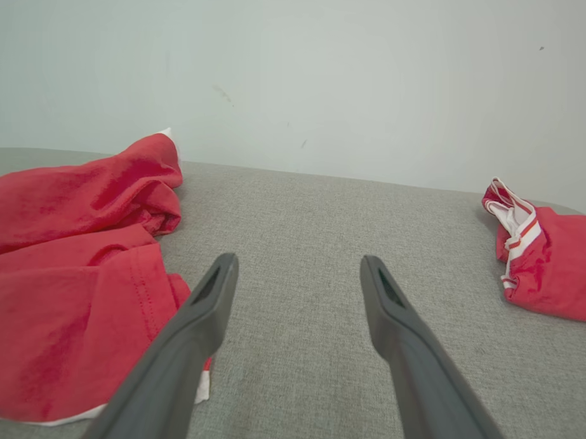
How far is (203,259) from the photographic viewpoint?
0.814 ft

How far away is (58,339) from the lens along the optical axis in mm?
159

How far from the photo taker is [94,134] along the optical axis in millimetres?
707

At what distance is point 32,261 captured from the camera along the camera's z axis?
0.627 ft

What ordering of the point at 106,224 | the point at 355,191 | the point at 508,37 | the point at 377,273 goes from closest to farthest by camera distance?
the point at 377,273 < the point at 106,224 < the point at 355,191 < the point at 508,37

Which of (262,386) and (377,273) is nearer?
(377,273)

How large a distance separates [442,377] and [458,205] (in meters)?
0.363

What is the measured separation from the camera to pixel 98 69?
0.640 meters

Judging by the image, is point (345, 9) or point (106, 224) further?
point (345, 9)

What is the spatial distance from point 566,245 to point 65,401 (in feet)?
1.195

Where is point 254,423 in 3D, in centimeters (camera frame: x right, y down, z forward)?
(-2.1, 10.5, 15.0)

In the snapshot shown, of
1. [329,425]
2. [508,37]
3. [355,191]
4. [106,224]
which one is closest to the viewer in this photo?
[329,425]

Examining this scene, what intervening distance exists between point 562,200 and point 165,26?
2.704 ft

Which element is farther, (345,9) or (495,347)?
(345,9)

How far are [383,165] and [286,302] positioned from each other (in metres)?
0.478

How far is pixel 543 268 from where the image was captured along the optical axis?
0.222 metres

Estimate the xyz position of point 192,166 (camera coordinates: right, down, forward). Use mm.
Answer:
(-147, -76, 453)

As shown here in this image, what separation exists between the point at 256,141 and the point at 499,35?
0.457 m

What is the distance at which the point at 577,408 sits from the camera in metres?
0.157

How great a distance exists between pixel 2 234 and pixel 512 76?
0.691 metres

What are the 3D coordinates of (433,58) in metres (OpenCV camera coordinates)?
(0.235, -0.271, 0.528)

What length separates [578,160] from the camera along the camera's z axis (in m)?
0.548

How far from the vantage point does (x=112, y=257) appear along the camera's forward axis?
0.188 m
